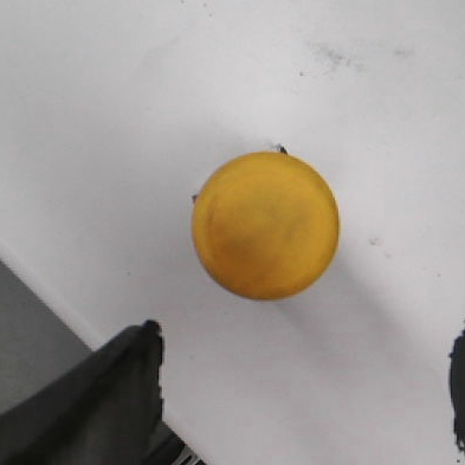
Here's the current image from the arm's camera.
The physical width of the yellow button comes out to 3.7 centimeters.
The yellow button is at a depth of 14.7 centimeters.
